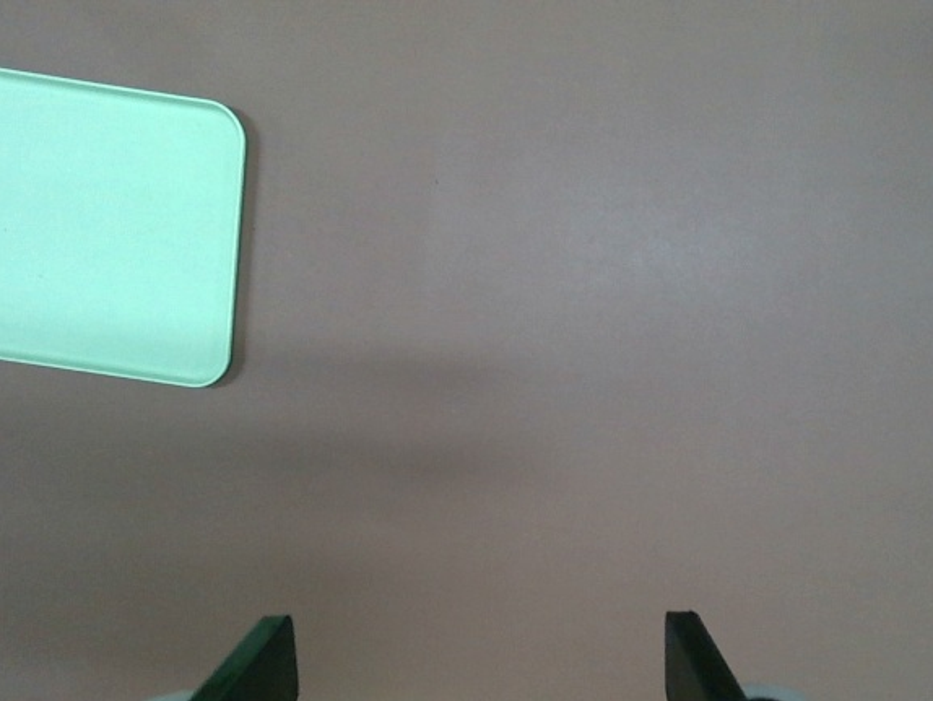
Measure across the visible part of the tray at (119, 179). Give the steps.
Real size ~ 26.7 cm
Edge pixels: (102, 373), (124, 87)
Size in pixels = sqrt((124 - 102)**2 + (373 - 87)**2) = 287 px
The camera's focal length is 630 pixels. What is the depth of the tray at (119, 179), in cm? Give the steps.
Depth = focal length * real size / size in pixels = 630 * 26.7 / 287 = 58.6 cm
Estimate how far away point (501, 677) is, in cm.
65.5
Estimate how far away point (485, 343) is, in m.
0.602
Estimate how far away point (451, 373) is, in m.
0.607
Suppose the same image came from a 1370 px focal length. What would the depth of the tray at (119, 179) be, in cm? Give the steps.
Depth = focal length * real size / size in pixels = 1370 * 26.7 / 287 = 127.5 cm
